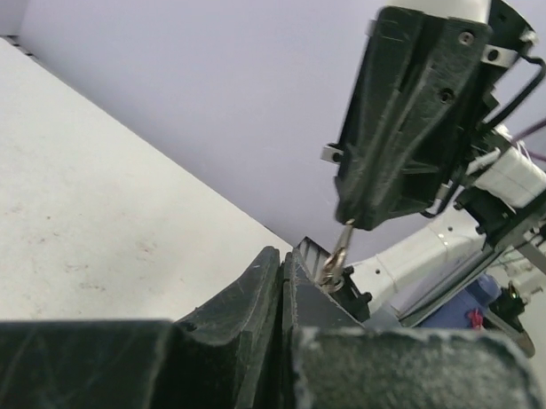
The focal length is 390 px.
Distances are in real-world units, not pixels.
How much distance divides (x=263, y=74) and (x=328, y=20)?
6.09 inches

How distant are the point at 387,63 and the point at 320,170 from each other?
0.605 m

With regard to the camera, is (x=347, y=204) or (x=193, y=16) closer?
(x=347, y=204)

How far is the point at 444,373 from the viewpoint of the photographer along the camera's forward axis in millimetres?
30

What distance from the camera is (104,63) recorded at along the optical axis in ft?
2.655

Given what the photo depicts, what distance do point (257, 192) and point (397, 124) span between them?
2.197 ft

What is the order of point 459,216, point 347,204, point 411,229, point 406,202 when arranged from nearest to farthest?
point 347,204 < point 406,202 < point 459,216 < point 411,229

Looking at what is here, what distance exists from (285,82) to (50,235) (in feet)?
1.571

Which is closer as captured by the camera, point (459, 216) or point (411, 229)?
point (459, 216)

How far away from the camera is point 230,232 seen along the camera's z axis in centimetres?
72.6

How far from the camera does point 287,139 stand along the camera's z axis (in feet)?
2.581

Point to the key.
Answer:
(336, 253)

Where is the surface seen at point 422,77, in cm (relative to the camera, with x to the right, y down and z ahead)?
(7.4, -6.3, 18.6)

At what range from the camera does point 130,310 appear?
480 mm

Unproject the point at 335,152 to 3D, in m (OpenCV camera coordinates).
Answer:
(0.040, -0.033, 0.244)

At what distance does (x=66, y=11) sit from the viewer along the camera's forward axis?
0.789 m

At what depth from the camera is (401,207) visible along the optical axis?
0.671 feet

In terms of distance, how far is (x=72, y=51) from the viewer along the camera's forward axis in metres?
0.815
